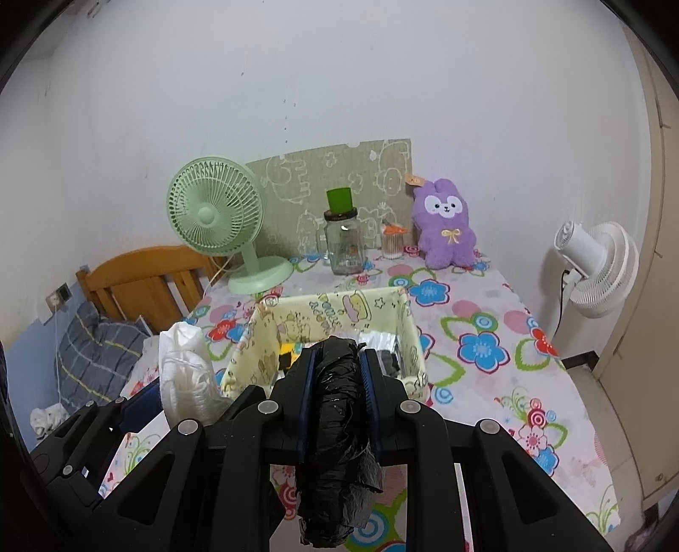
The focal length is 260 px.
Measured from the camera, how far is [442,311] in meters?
0.420

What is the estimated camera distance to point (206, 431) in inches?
2.68

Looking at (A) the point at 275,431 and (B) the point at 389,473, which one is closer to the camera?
(A) the point at 275,431

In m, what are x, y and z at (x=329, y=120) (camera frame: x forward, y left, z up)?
(0.531, 0.019, 0.407)

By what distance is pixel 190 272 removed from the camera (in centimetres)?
75.8

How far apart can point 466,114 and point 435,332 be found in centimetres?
53.6

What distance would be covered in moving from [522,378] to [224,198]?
55.7 cm

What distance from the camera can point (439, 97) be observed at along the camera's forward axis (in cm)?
46.8

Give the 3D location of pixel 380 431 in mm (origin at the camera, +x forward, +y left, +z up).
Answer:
(70, -13, -42)

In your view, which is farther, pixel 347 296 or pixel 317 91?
pixel 317 91

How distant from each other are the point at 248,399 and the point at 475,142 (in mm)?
703

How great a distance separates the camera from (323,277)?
0.596 meters

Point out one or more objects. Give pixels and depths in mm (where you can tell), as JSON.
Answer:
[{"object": "wooden headboard", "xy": [144, 280], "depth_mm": 790}, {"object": "purple plush rabbit", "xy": [446, 229], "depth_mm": 517}, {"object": "crumpled black plastic bag", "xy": [338, 429], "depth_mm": 83}, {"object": "green fan", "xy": [217, 217], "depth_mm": 444}, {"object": "white fan", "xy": [599, 272]}, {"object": "pale yellow cartoon-print fabric box", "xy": [272, 340], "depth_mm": 348}]

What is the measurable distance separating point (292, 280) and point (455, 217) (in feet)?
1.310

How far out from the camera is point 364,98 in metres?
0.493

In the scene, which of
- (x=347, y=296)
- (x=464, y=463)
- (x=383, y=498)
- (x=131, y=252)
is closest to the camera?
(x=464, y=463)

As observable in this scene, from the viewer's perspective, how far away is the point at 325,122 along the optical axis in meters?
0.535

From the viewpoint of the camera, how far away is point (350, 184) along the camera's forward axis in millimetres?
613
